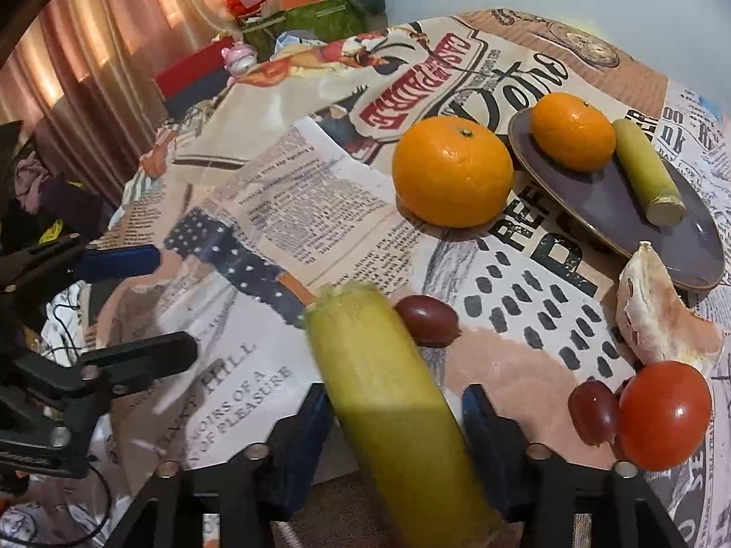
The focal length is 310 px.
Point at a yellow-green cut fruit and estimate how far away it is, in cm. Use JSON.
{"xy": [401, 429], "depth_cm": 9.0}
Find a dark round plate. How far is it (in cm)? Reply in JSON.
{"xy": [600, 200], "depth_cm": 16.4}
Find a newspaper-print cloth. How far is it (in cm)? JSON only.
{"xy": [264, 209], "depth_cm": 17.2}
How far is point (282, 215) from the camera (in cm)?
17.7
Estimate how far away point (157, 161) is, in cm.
39.2
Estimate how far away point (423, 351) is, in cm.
13.2
